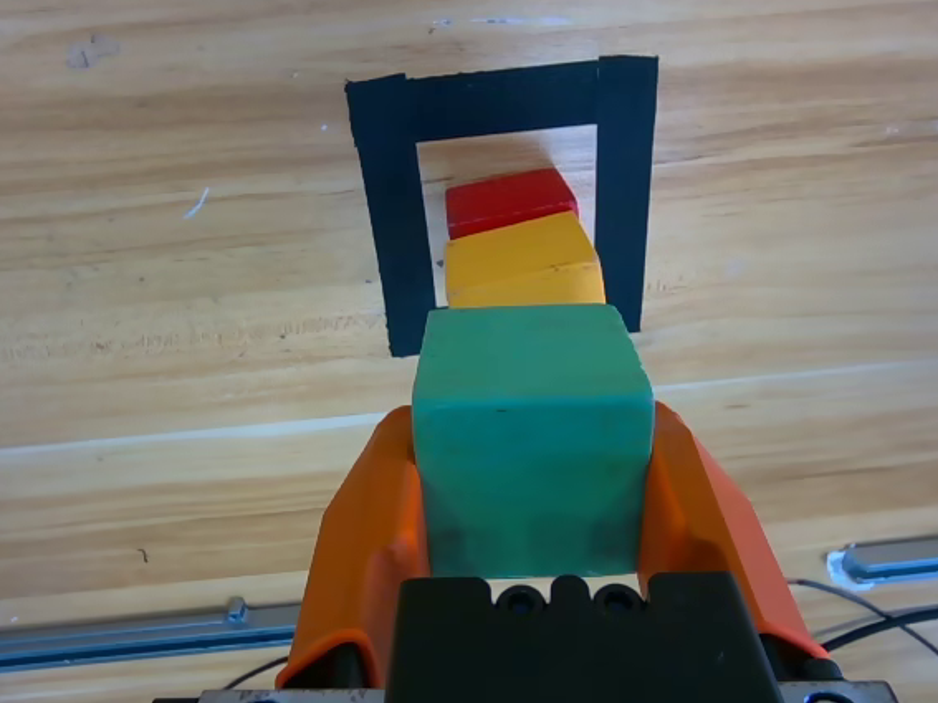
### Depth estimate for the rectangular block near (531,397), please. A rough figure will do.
11 cm

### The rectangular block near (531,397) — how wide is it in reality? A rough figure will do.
4 cm

